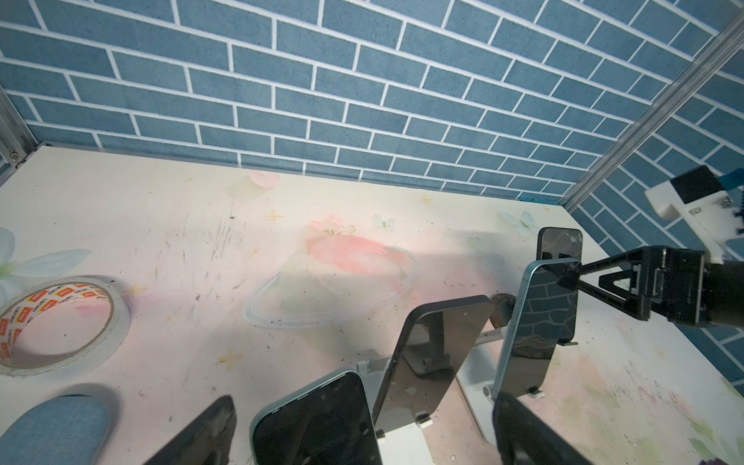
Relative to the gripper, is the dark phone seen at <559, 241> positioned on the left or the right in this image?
right

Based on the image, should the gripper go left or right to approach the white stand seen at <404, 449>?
right

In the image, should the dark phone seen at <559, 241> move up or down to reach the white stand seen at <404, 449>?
down

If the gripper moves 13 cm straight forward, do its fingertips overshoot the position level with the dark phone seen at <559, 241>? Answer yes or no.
no

